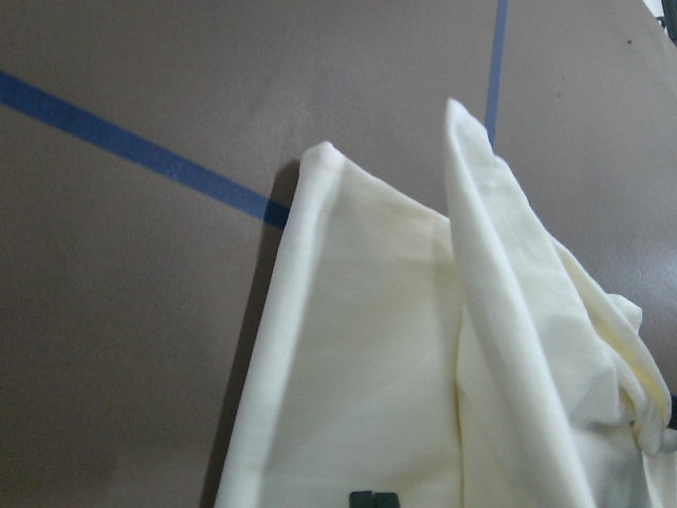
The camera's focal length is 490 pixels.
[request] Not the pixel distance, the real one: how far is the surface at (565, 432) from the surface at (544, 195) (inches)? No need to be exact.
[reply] 7 in.
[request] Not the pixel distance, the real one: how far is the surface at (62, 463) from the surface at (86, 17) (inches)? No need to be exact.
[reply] 6 in.
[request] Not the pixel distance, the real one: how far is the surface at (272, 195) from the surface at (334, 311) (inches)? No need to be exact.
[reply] 2 in.
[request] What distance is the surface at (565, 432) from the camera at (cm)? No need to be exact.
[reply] 20 cm.
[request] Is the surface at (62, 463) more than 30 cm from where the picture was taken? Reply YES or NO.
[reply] NO.
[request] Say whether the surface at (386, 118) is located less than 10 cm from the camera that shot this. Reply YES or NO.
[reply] NO.
